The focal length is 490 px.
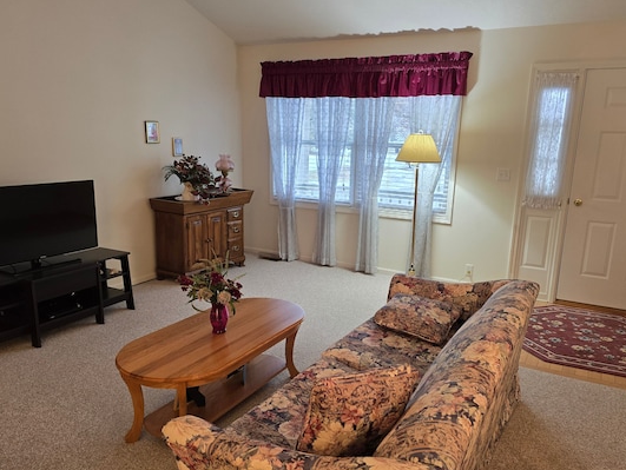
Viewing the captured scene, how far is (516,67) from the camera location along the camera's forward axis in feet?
14.6

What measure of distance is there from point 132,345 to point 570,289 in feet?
12.9

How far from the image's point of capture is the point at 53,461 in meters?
2.27

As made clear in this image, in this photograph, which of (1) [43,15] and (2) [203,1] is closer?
(1) [43,15]

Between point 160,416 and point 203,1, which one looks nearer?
point 160,416

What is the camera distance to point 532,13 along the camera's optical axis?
164 inches

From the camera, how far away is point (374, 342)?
2.64 metres

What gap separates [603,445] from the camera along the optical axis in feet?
7.97

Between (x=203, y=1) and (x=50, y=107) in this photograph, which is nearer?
(x=50, y=107)

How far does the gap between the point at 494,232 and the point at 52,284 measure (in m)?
3.91

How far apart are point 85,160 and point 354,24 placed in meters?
2.86

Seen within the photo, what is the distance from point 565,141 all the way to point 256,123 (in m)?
3.42

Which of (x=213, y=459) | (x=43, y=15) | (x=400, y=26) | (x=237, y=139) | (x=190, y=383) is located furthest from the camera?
(x=237, y=139)

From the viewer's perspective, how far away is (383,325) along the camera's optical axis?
2.78 m

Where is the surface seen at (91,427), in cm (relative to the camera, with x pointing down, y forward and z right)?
(101, 254, -116)

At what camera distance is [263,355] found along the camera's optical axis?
10.6ft

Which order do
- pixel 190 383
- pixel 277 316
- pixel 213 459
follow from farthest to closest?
pixel 277 316
pixel 190 383
pixel 213 459

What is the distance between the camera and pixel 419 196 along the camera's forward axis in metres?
5.02

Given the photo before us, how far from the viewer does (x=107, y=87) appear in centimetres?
447

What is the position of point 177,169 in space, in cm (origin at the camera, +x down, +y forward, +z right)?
(-67, 499, -137)

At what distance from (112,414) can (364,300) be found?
2510 mm

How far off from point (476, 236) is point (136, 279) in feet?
11.4

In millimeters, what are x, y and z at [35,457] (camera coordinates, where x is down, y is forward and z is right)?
(1058, 2298, -1314)
